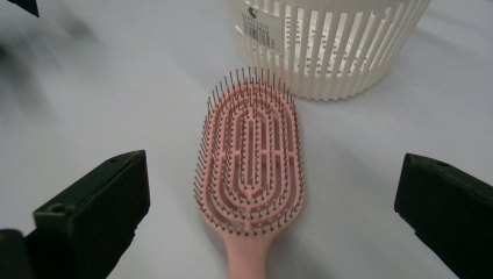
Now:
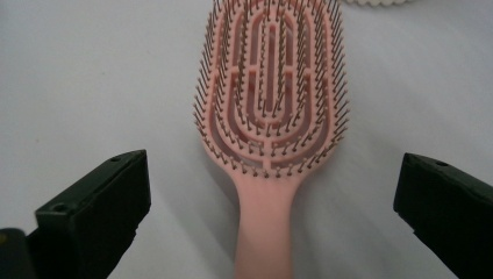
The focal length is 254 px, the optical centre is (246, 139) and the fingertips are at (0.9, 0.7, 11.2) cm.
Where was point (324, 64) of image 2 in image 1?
[290, 146]
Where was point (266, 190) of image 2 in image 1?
[246, 245]
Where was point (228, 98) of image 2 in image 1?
[219, 176]
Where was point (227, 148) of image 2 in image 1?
[218, 214]
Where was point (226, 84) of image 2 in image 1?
[218, 165]
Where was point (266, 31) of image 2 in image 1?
[246, 126]
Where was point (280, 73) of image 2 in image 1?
[257, 155]
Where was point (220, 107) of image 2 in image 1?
[213, 183]
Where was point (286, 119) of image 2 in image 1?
[262, 189]
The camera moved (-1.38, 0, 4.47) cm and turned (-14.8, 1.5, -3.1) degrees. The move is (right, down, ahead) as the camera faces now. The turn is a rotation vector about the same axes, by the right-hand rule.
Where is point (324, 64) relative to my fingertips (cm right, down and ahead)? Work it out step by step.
Same point in image 1: (290, 146)
Lens distortion: small
Without the rotation = (290, 146) rotated by (14.8, -1.5, 3.1) degrees = (286, 82)
Parallax in x = 286 − 324 = -38 px
Pixels from centre = 286 − 246 = 40 px
Depth = (focal length × move right − pixels from centre × move ahead) ÷ parallax = (254 × (-1.38) − 40 × 4.47) ÷ (-38) = (-350.52 − 178.8) ÷ (-38) = -529.32 ÷ (-38) = 13.9 cm
Right of the camera = (x − centre x) × depth ÷ focal length = (324 − 246) × 13.9 ÷ 254 = 4.3 cm
Down from the camera = (y − centre y) × depth ÷ focal length = (64 − 139) × 13.9 ÷ 254 = -4.1 cm
From the fingertips = (right, down, depth) − fingertips = (4.3, -4.1, 13.9) − (0.9, 0.7, 11.2) = (3.4, -4.8, 2.7) cm
Between the fingers? no
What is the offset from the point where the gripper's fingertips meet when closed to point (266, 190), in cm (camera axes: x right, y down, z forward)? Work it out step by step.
Same point in image 1: (246, 245)
Lens distortion: small
Without the rotation = (246, 245) rotated by (14.8, -1.5, 3.1) degrees = (236, 174)
Parallax in x = 236 − 266 = -30 px
Pixels from centre = 236 − 246 = -10 px
Depth = (focal length × move right − pixels from centre × move ahead) ÷ parallax = (254 × (-1.38) − (-10) × 4.47) ÷ (-30) = (-350.52 − (-44.7)) ÷ (-30) = -305.82 ÷ (-30) = 10.2 cm
Right of the camera = (x − centre x) × depth ÷ focal length = (266 − 246) × 10.2 ÷ 254 = 0.8 cm
Down from the camera = (y − centre y) × depth ÷ focal length = (190 − 139) × 10.2 ÷ 254 = 2.0 cm
From the fingertips = (right, down, depth) − fingertips = (0.8, 2.0, 10.2) − (0.9, 0.7, 11.2) = (-0.1, 1.3, -1.0) cm
Between the fingers? maybe
